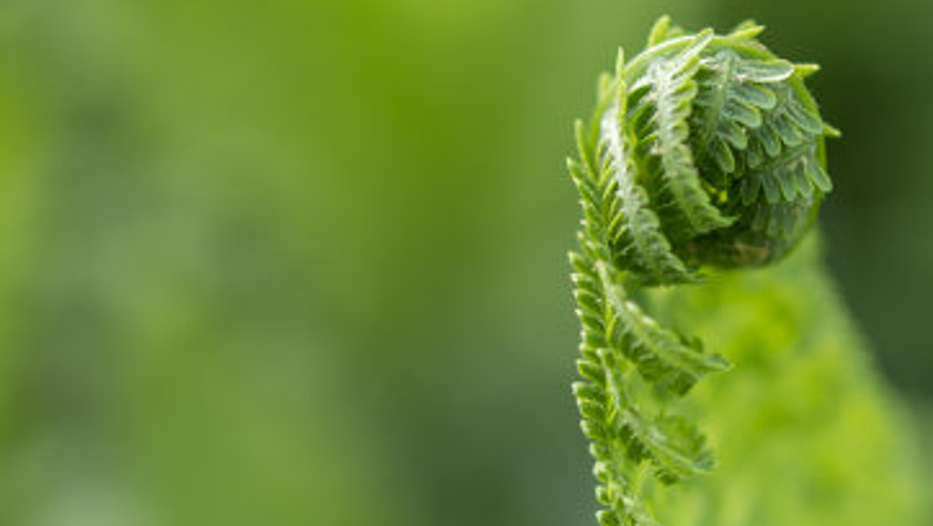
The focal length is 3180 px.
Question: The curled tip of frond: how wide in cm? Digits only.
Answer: 2.5

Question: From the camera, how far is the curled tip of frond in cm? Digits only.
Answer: 30.8

